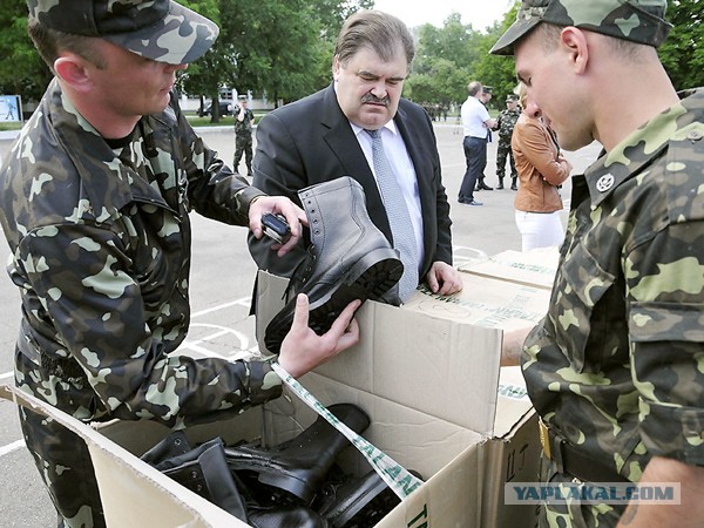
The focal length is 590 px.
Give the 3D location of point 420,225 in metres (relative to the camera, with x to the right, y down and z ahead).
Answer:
(0.27, -0.15, 2.30)

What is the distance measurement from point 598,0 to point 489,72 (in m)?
40.9

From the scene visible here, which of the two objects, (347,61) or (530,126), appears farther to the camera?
(530,126)

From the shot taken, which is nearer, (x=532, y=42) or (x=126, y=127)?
(x=532, y=42)

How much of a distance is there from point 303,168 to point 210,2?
1119 inches

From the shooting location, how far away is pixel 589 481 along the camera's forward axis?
1.10m

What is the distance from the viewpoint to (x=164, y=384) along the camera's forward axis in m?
1.21

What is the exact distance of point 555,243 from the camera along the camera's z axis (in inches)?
160

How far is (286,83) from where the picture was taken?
34.8m

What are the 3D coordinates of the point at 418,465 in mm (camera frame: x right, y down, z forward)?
(160, 484, 1422)

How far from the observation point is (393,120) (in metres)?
2.32

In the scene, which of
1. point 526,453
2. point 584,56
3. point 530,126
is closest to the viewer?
point 584,56

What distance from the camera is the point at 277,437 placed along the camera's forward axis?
68.1 inches

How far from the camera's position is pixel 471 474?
122 cm

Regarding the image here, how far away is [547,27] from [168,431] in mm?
1287

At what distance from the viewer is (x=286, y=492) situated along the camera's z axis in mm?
1276

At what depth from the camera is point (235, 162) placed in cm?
1134

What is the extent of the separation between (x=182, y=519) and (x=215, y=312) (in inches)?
143

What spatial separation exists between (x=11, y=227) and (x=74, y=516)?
773 mm

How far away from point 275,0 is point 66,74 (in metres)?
35.5

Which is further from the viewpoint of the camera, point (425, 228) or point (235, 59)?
point (235, 59)

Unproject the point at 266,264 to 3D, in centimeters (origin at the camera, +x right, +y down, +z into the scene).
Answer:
(-29, 0, 201)

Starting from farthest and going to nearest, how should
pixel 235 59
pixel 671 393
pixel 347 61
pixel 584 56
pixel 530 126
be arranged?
pixel 235 59
pixel 530 126
pixel 347 61
pixel 584 56
pixel 671 393
